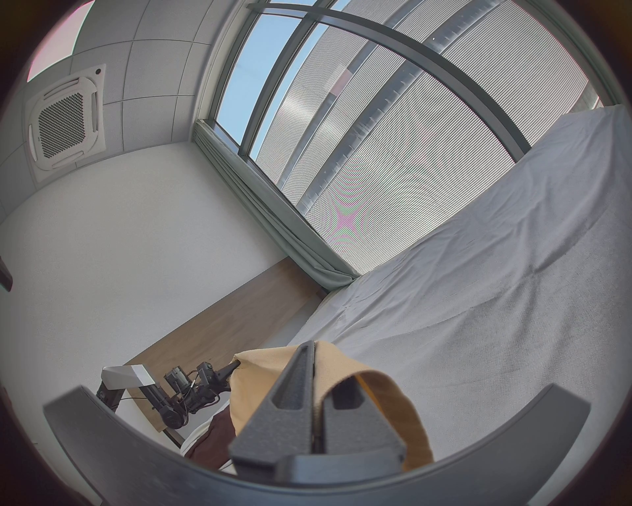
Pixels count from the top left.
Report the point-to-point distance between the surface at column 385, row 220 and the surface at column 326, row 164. The distance is about 57.0 centimeters.
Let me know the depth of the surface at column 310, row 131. Around 109.2 centimeters.
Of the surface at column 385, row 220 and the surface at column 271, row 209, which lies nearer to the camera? The surface at column 385, row 220 is closer.
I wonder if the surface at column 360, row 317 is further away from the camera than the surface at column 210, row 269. no
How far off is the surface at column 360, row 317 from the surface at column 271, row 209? Roughly 109.1 centimeters.
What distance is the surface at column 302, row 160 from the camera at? Estimated at 121.9 centimeters.
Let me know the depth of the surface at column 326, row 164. I'd say 112.8 centimeters.
